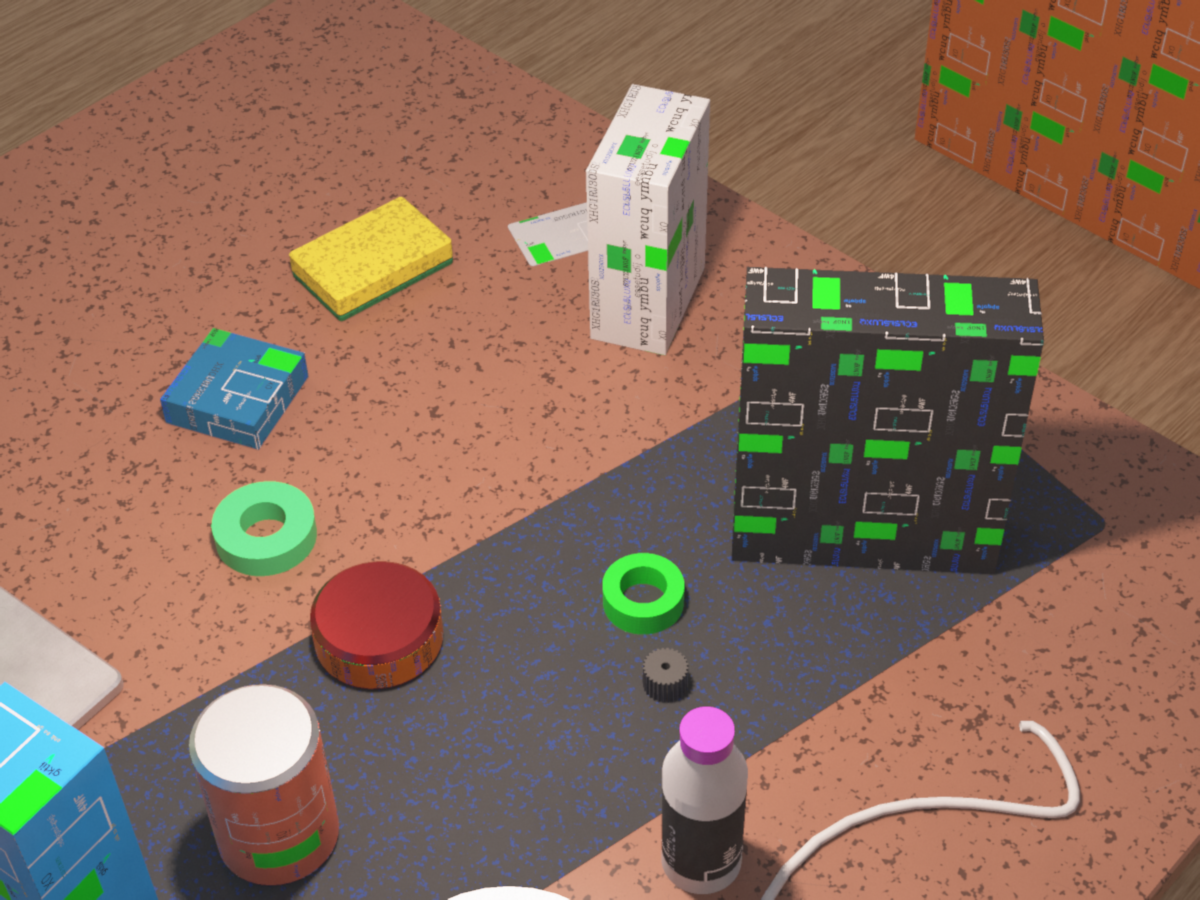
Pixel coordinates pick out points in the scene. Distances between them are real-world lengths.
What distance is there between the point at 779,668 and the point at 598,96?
64.94 inches

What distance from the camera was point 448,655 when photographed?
4.222ft

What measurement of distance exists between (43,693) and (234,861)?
19.3 centimetres

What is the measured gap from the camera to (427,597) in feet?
4.185

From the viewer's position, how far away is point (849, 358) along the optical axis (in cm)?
118.6

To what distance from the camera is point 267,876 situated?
3.807ft

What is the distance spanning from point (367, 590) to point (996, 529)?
417 mm

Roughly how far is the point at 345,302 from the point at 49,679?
15.08 inches

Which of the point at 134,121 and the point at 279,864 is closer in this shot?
the point at 279,864

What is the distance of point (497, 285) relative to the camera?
153.0 centimetres

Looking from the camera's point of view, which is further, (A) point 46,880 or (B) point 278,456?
(B) point 278,456

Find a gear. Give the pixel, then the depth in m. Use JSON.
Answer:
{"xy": [665, 675], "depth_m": 1.249}

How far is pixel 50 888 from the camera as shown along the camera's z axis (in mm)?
1029

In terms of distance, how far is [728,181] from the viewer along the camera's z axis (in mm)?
2657

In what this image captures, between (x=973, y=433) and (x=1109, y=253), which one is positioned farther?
(x=1109, y=253)

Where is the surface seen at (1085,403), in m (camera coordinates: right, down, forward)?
(0.357, -0.034, 1.434)

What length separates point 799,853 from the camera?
117.6 cm

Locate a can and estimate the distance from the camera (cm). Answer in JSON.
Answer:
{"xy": [265, 784], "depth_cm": 109.4}

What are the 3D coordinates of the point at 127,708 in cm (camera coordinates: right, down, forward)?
(-30.6, 16.7, 126.3)
